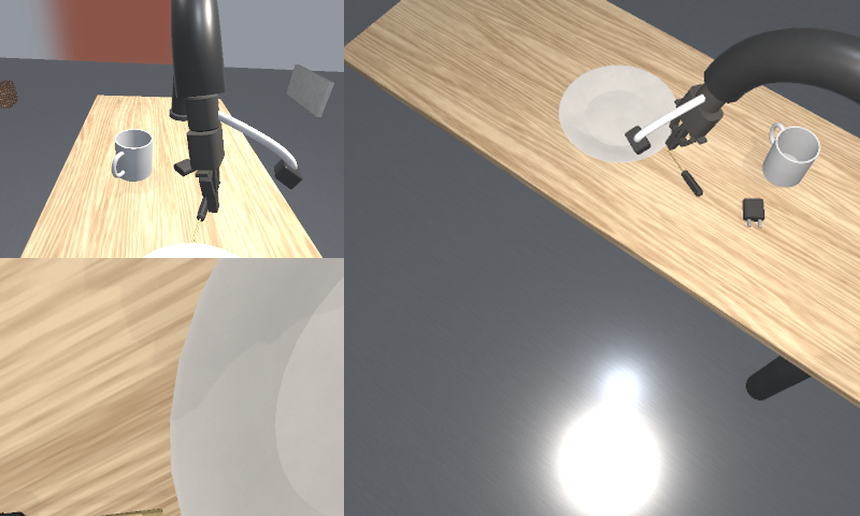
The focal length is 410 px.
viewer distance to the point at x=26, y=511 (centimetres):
17.7
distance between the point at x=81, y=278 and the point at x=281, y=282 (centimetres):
7.5
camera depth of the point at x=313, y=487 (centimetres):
21.2
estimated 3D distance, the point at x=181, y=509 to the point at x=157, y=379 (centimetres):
5.7
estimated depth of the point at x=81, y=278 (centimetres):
15.7
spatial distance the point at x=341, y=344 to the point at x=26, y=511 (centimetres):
15.9
